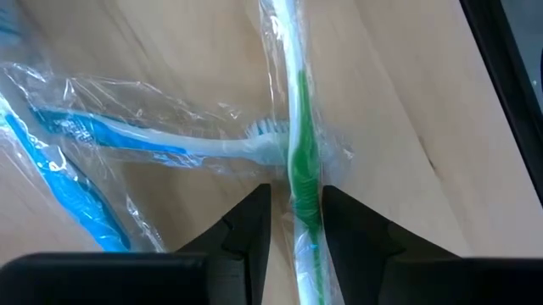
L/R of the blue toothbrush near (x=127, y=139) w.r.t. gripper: left
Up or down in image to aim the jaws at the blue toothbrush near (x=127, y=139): up
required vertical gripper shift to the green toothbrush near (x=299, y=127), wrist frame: up: 3 centimetres
